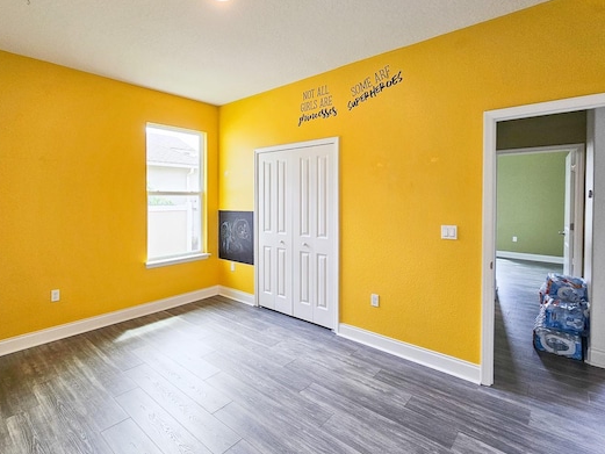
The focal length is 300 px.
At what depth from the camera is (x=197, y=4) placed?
2.07 metres

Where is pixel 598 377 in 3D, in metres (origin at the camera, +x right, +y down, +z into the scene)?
(2.38, 1.22, 2.70)

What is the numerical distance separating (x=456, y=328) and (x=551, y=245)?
21.1ft

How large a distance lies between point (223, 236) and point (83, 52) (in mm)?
2763

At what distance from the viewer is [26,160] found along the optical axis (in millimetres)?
2781

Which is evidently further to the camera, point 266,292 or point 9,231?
point 266,292

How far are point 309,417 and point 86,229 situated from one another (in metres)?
3.00

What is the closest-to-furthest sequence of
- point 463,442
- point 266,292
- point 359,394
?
1. point 463,442
2. point 359,394
3. point 266,292

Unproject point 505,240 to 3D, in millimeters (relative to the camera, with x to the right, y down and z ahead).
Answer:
(4994, 335, 8014)

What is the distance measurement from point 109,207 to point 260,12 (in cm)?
268

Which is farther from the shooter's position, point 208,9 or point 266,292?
point 266,292

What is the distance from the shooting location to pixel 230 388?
2.36 m

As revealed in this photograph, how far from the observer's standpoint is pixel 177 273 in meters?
4.13

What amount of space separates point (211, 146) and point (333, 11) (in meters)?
2.81

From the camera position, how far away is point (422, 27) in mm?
2506

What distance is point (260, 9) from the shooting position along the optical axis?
2.17 m

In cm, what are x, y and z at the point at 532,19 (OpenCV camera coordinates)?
(163, -150, 229)

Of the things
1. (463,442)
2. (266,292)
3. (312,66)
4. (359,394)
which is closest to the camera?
(463,442)

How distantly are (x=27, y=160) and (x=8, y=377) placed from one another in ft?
6.48

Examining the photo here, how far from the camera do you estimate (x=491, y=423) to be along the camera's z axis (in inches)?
83.0

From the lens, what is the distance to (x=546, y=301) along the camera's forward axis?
3272 millimetres

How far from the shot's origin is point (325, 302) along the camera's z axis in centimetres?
352

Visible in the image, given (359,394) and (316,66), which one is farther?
(316,66)
